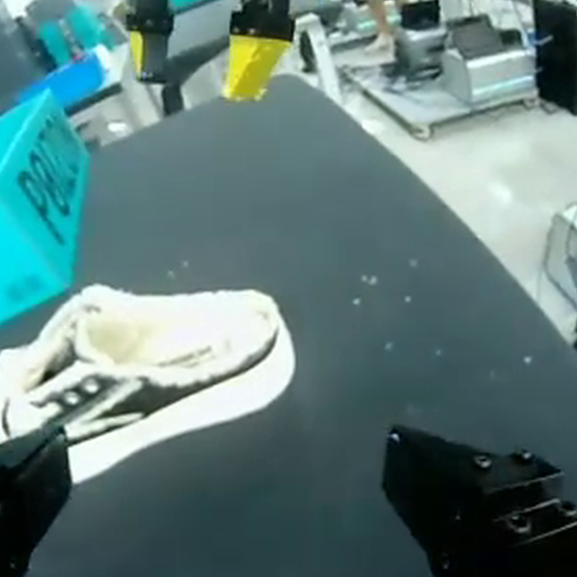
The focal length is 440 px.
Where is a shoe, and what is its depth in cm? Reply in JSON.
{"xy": [123, 369], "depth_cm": 23.9}
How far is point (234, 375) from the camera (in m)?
0.27
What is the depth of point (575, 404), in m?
0.20
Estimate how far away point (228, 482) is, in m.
0.26
